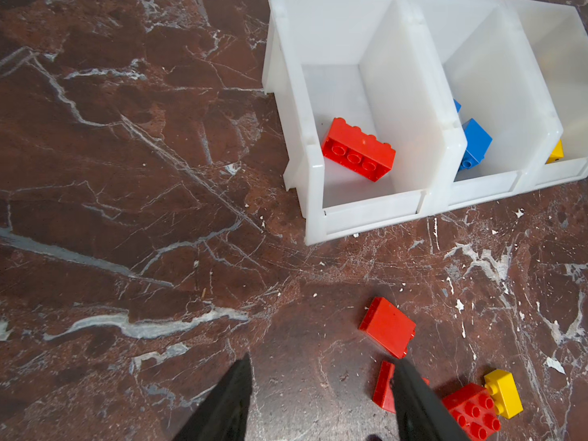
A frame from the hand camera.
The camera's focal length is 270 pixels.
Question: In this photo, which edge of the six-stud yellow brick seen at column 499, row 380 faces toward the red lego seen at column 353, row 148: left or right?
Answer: left

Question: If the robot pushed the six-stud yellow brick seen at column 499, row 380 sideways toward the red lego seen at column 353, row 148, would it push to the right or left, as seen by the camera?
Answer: left

